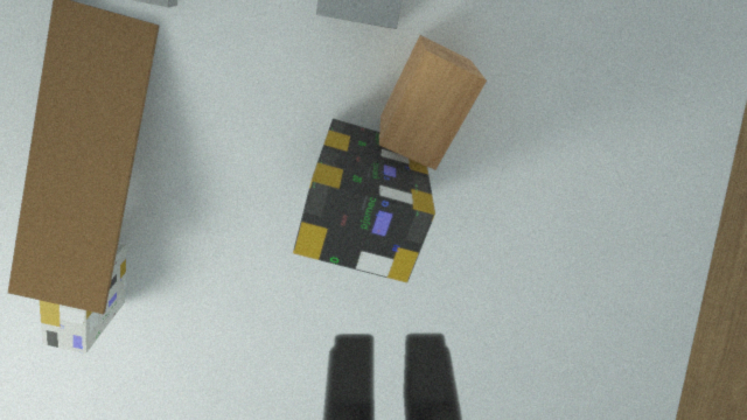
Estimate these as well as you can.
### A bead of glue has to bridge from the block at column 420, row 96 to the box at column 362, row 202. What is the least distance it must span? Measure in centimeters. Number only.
0.7

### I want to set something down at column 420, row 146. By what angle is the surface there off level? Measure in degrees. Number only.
0

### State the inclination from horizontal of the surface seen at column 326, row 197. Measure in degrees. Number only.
0

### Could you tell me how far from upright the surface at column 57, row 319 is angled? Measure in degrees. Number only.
90

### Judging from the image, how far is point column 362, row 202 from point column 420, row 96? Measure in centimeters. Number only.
8.8

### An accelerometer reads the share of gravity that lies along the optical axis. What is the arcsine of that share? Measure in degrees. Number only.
62

